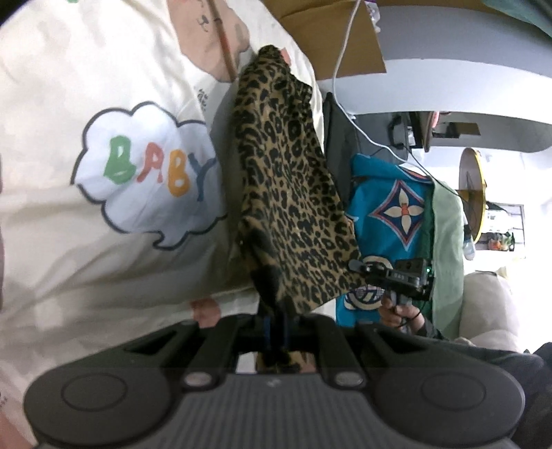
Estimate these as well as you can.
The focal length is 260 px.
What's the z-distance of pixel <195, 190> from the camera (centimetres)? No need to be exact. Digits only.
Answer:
20
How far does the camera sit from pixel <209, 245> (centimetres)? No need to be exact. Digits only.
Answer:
21
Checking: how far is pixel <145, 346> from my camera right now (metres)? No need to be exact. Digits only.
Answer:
0.07
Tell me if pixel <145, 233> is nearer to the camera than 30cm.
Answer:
Yes
